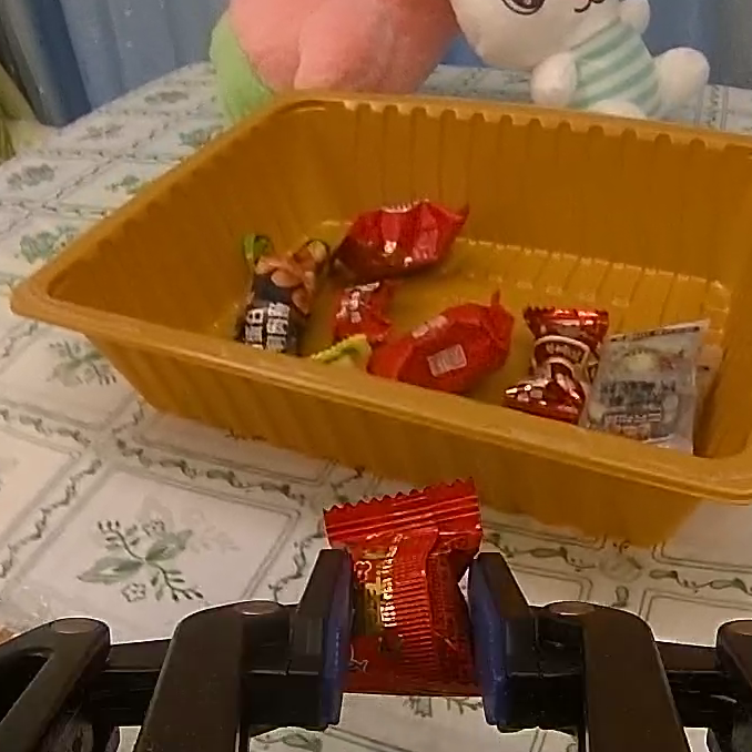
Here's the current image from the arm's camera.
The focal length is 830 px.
Suppose someone exchanges the positions of the white bunny plush near 537,3 and the red-wrapped snack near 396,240; where would the red-wrapped snack sit relative to the white bunny plush near 537,3 in the photo, left or right?

right

Which would need a smaller patch of clear table to be put down, the orange plastic tray near 654,224 or the red-wrapped snack?

the red-wrapped snack

Taking image rows numbered from the top, is the row of the pink plush near 328,13 minus the row of the red-wrapped snack positive or negative?

negative

Between the claim that the pink plush near 328,13 is further left than the white bunny plush near 537,3 and the claim that the white bunny plush near 537,3 is further left than the pink plush near 328,13, which is mistaken, the second claim or the first claim?

the second claim

